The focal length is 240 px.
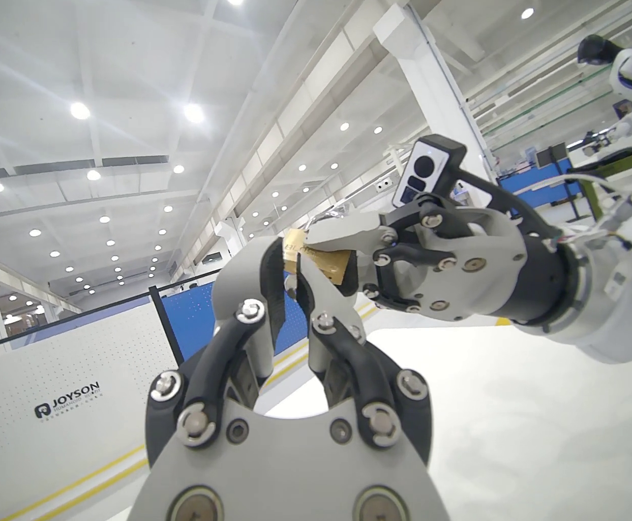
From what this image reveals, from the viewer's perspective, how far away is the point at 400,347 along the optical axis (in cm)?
61.1

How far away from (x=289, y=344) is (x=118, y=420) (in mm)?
1521

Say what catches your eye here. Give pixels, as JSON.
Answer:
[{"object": "key", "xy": [291, 283]}]

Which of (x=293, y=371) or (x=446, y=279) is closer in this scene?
(x=446, y=279)

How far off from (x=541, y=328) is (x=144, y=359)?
2.273m

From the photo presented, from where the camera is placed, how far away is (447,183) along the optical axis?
8.13 inches

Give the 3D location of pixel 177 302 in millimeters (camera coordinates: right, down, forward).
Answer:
(-1181, 357, 1982)

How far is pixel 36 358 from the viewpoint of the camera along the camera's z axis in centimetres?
134.4

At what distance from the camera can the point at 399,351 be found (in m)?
0.588

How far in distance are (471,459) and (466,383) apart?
0.482 feet

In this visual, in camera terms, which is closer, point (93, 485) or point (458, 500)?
point (458, 500)

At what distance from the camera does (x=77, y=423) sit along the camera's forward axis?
1.406 meters

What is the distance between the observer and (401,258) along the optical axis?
0.138 meters

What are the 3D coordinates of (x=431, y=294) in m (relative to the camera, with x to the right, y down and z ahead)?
(0.072, 0.021, 0.156)

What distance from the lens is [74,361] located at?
147.2 cm

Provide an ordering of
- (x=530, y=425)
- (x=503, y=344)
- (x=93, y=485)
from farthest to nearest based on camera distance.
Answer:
(x=93, y=485) → (x=503, y=344) → (x=530, y=425)

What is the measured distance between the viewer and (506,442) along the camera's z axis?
0.905 ft

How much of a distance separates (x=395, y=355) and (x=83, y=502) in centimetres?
208.3
